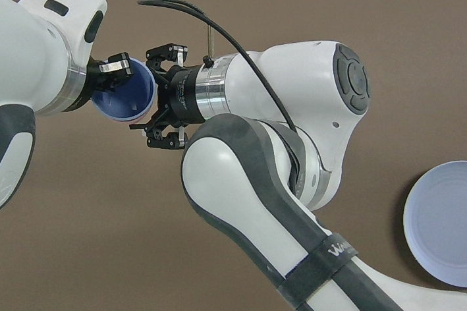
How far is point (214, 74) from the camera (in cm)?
50.1
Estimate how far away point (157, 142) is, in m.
0.618
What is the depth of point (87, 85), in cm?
45.6
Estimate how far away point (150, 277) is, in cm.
82.9
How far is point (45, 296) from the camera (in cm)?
82.0
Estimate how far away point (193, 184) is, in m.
0.393
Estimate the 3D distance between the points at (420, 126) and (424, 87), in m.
0.078
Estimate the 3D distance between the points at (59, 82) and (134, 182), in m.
0.490
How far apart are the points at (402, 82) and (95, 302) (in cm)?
71.1
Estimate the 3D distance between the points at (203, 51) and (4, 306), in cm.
59.5
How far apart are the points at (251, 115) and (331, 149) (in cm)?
9.3
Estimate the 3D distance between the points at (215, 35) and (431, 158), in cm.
46.9
